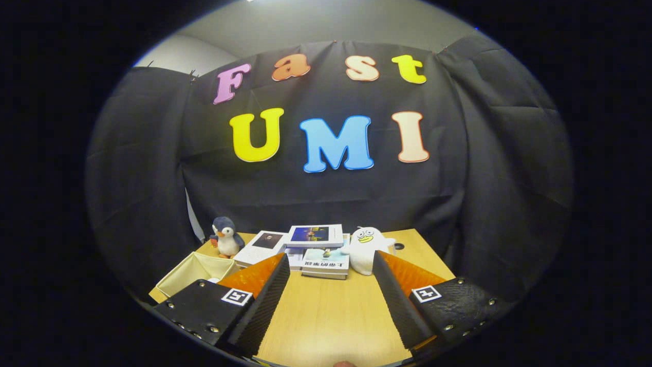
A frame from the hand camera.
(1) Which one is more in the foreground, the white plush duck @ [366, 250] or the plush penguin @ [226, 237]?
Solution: Measured from the camera, the closer of the white plush duck @ [366, 250] and the plush penguin @ [226, 237] is the white plush duck.
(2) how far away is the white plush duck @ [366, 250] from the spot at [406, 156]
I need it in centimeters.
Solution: The spot at [406, 156] and the white plush duck @ [366, 250] sit about 56.5 cm from each other.
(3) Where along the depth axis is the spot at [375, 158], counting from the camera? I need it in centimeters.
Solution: Relative to the camera, the spot at [375, 158] sits at a depth of 80.9 cm.
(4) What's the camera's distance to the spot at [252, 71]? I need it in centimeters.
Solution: Along the camera's viewing axis, the spot at [252, 71] is 73.8 cm out.
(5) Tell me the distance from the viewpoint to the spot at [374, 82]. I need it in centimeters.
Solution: The camera sees the spot at [374, 82] at a depth of 70.8 cm.
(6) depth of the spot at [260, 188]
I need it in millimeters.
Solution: The distance from the camera to the spot at [260, 188] is 907 mm.
